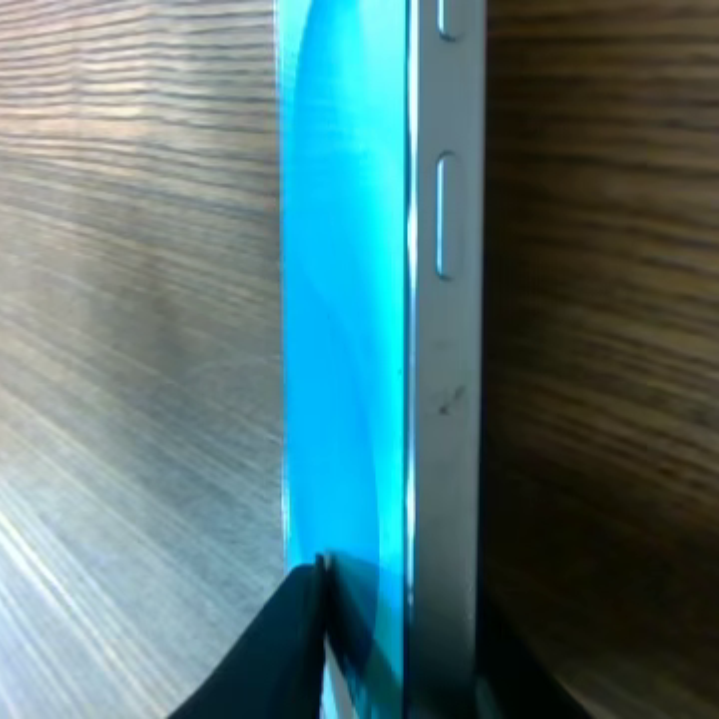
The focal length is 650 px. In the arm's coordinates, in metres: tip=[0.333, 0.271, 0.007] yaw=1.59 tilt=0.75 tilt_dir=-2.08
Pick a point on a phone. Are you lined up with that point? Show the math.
Phone: pixel (380, 58)
Where the gripper would land if it went straight down: (384, 595)
Error right in the image ≈ 0.013 m
Error up in the image ≈ 0.068 m
Image right, in the arm's axes = (cos(yaw), sin(yaw)) = (cos(1.59), sin(1.59)) = (-0.019, 1.000)
Image up, in the arm's axes = (-sin(yaw), cos(yaw)) = (-1.000, -0.019)
Move = error right × image right + error up × image up = 0.013 × (-0.019, 1.000) + 0.068 × (-1.000, -0.019) = (-0.068, 0.012) m
Target = tip + move = (0.333, 0.271) + (-0.068, 0.012) = (0.265, 0.283) m
Distance to move = √((-0.068)² + 0.012²) = 0.069 m
Lined up (within 0.02 m)? 0.069 ≥ 0.02, so no
